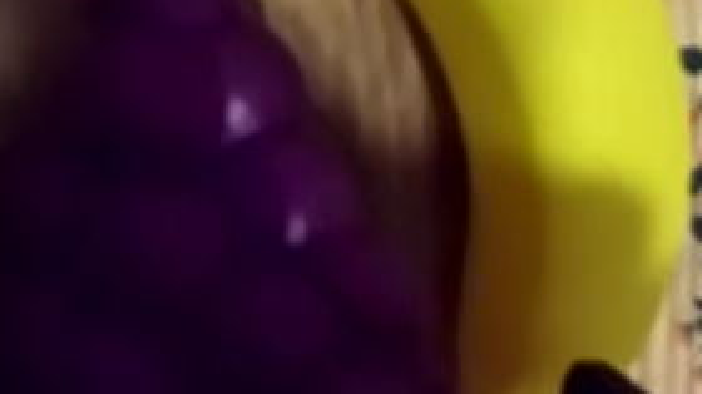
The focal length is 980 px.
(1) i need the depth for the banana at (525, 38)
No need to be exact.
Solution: 12 centimeters
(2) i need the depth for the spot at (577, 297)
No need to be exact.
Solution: 14 centimeters
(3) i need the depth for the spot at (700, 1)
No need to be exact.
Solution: 16 centimeters
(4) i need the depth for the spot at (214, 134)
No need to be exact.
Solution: 10 centimeters
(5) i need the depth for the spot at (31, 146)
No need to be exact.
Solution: 11 centimeters
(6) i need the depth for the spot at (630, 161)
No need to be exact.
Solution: 13 centimeters
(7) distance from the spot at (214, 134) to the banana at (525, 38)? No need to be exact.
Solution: 4 centimeters
